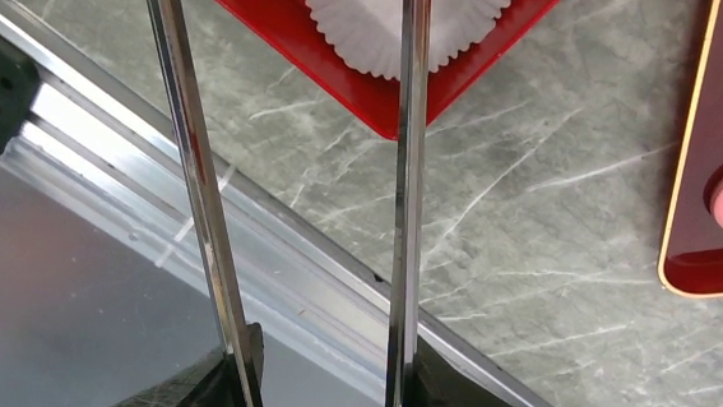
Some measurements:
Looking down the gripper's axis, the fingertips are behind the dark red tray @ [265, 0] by 12.3 centimetres.
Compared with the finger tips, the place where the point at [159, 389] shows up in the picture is lower.
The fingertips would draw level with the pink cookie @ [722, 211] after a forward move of 11.4 centimetres.
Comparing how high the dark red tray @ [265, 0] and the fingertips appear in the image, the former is higher.
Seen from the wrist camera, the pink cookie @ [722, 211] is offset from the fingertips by 20.4 centimetres right.
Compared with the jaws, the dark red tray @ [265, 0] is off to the left.
